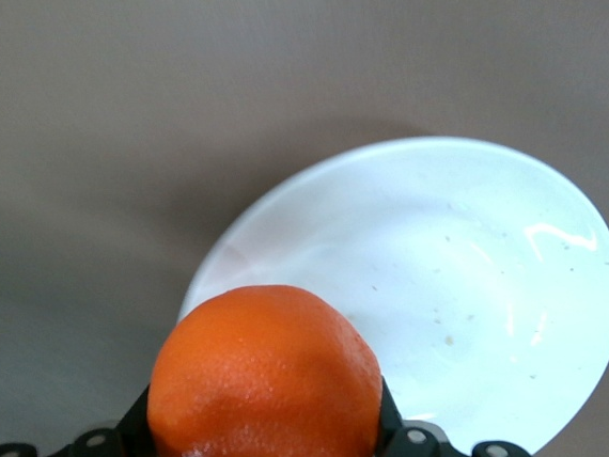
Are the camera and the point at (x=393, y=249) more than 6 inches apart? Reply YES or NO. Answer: YES.
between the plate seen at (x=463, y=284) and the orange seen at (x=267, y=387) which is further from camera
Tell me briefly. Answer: the plate
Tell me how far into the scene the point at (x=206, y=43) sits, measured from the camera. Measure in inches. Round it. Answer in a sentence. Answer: It's about 7 inches away.
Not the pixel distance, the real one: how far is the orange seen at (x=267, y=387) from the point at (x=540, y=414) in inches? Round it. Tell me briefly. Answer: Somewhere around 8 inches.
